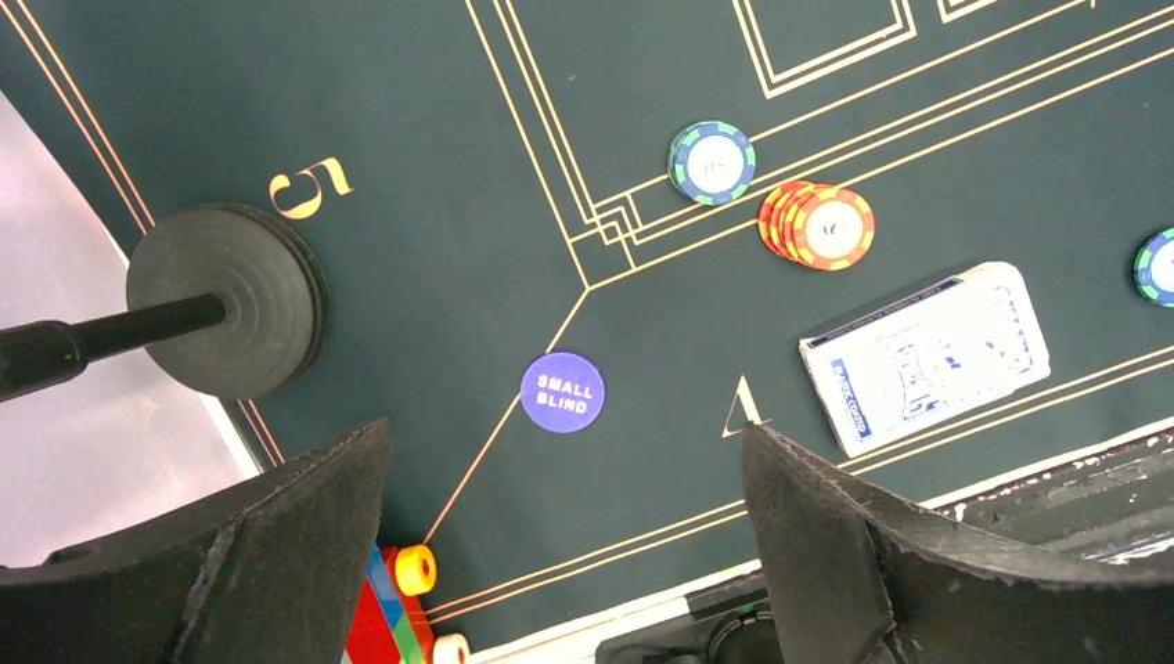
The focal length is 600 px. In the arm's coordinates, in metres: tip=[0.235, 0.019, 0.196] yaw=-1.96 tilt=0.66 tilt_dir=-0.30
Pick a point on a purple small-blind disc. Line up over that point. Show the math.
Purple small-blind disc: pixel (560, 381)
Where the gripper would land: (603, 321)
Gap right in the image ≈ -0.024 m
Gap up in the image ≈ -0.034 m
Image right, in the arm's axes = (cos(yaw), sin(yaw)) = (cos(-1.96), sin(-1.96)) = (-0.379, -0.925)
Image up, in the arm's axes = (-sin(yaw), cos(yaw)) = (0.925, -0.379)
Move = gap right * image right + gap up * image up = -0.024 * (-0.379, -0.925) + (-0.034) * (0.925, -0.379) = (-0.022, 0.035) m
Target = tip + move = (0.235, 0.019) + (-0.022, 0.035) = (0.213, 0.054) m
Length of the move = sqrt((-0.022)^2 + 0.035^2) = 0.041 m
Lined up before the move (within 0.02 m)? 0.041 >= 0.02, so no
